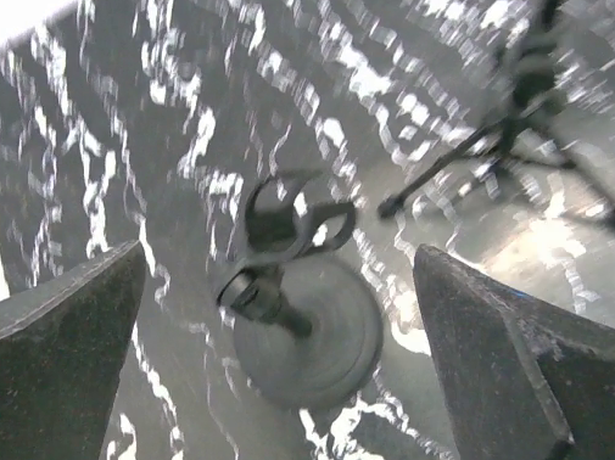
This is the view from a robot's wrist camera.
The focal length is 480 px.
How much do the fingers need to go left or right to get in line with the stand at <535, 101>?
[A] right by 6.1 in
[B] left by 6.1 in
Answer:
A
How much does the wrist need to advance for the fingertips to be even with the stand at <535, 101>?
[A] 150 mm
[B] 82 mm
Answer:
A
